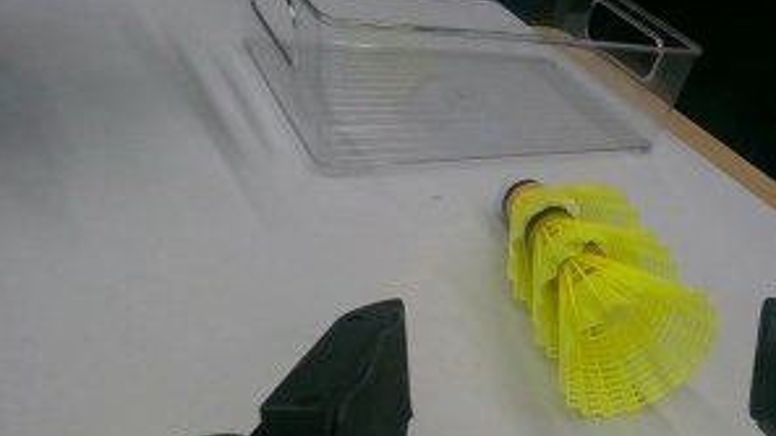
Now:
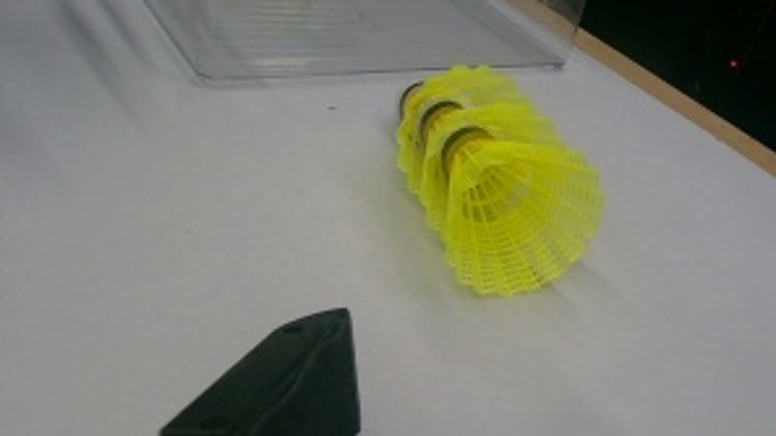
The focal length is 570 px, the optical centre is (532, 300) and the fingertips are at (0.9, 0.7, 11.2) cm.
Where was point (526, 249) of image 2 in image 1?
[628, 365]
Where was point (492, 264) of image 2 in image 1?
[595, 382]
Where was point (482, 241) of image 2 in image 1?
[586, 356]
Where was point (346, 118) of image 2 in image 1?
[448, 209]
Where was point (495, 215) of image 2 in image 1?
[599, 328]
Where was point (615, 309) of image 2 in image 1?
[714, 434]
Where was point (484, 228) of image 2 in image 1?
[588, 342]
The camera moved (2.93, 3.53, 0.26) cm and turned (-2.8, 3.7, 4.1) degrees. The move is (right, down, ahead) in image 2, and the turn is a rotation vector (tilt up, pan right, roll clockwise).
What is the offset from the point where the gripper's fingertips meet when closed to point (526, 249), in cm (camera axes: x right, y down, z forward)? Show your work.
In image 1: (628, 365)
Lens distortion: small
Corrected for the turn = (628, 365) rotated by (2.8, -3.7, -4.1) degrees = (594, 331)
Disparity in y = 331 - 249 = 82 px
Pixels from centre = 331 - 300 = 31 px
Depth = (focal length · move down - pixels from centre · move ahead) / disparity = (570 · 3.53 - 31 · 0.26) / 82 = (2012.1 - 8.06) / 82 = 2004.04 / 82 = 24.4 cm
Right of the camera = (x - centre x) · depth / focal length = (526 - 532) · 24.4 / 570 = -0.3 cm
Down from the camera = (y - centre y) · depth / focal length = (249 - 300) · 24.4 / 570 = -2.2 cm
From the fingertips = (right, down, depth) - fingertips = (-0.3, -2.2, 24.4) - (0.9, 0.7, 11.2) = (-1.2, -2.9, 13.2) cm
Is that point where the fingertips would close? no
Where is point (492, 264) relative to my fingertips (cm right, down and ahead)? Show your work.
In image 1: (595, 382)
Lens distortion: small
Corrected for the turn = (595, 382) rotated by (2.8, -3.7, -4.1) degrees = (562, 350)
Disparity in y = 350 - 264 = 86 px
Pixels from centre = 350 - 300 = 50 px
Depth = (focal length · move down - pixels from centre · move ahead) / disparity = (570 · 3.53 - 50 · 0.26) / 86 = (2012.1 - 13) / 86 = 1999.1 / 86 = 23.2 cm
Right of the camera = (x - centre x) · depth / focal length = (492 - 532) · 23.2 / 570 = -1.6 cm
Down from the camera = (y - centre y) · depth / focal length = (264 - 300) · 23.2 / 570 = -1.5 cm
From the fingertips = (right, down, depth) - fingertips = (-1.6, -1.5, 23.2) - (0.9, 0.7, 11.2) = (-2.5, -2.2, 12.0) cm
Is that point where the fingertips would close? no
